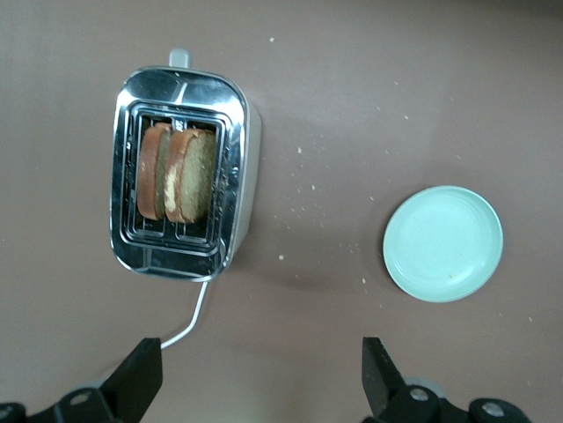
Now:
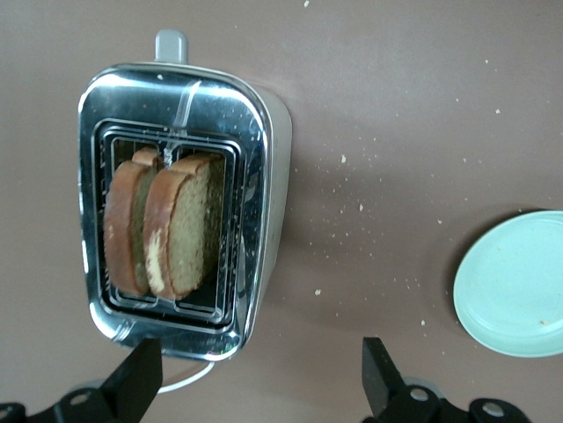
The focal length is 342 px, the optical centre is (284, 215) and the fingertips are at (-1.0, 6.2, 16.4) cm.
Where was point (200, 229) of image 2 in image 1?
[198, 178]
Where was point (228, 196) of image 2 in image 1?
[218, 154]
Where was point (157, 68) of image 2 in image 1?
[174, 69]
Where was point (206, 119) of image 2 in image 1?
[206, 101]
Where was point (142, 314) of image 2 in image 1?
[151, 243]
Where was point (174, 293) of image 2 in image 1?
[181, 214]
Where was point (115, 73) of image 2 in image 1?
[146, 71]
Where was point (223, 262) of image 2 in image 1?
[213, 200]
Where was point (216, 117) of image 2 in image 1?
[213, 100]
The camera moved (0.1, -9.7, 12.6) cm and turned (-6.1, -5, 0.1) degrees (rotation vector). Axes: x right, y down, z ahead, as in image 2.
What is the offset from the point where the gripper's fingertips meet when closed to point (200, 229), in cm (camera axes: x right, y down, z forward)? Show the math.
Same point in image 1: (198, 178)
Lens distortion: small
Corrected for the turn = (198, 178) rotated by (6.1, 5, -0.1) degrees = (228, 142)
Parallax in y = 142 − 229 = -87 px
Pixels from centre = 142 − 215 = -73 px
Depth = (focal length × move down − pixels from centre × move ahead) / parallax = (342 × (-9.7) − (-73) × 12.6) / (-87) = (-3317.4 − (-919.8)) / (-87) = -2397.6 / (-87) = 27.6 cm
Right of the camera = (x − centre x) × depth / focal length = (200 − 284) × 27.6 / 342 = -6.8 cm
Down from the camera = (y − centre y) × depth / focal length = (229 − 215) × 27.6 / 342 = 1.1 cm
From the fingertips = (right, down, depth) − fingertips = (-6.8, 1.1, 27.6) − (-1.0, 6.2, 16.4) = (-5.8, -5.1, 11.2) cm
If I closed now, would that point be between the fingertips? no
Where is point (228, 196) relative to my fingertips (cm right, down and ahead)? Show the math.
Same point in image 1: (218, 154)
Lens distortion: small
Corrected for the turn = (218, 154) rotated by (6.1, 5, -0.1) degrees = (247, 117)
Parallax in y = 117 − 196 = -79 px
Pixels from centre = 117 − 215 = -98 px
Depth = (focal length × move down − pixels from centre × move ahead) / parallax = (342 × (-9.7) − (-98) × 12.6) / (-79) = (-3317.4 − (-1234.8)) / (-79) = -2082.6 / (-79) = 26.4 cm
Right of the camera = (x − centre x) × depth / focal length = (228 − 284) × 26.4 / 342 = -4.3 cm
Down from the camera = (y − centre y) × depth / focal length = (196 − 215) × 26.4 / 342 = -1.5 cm
From the fingertips = (right, down, depth) − fingertips = (-4.3, -1.5, 26.4) − (-1.0, 6.2, 16.4) = (-3.3, -7.7, 10.0) cm
If I closed now, would that point be between the fingertips? no
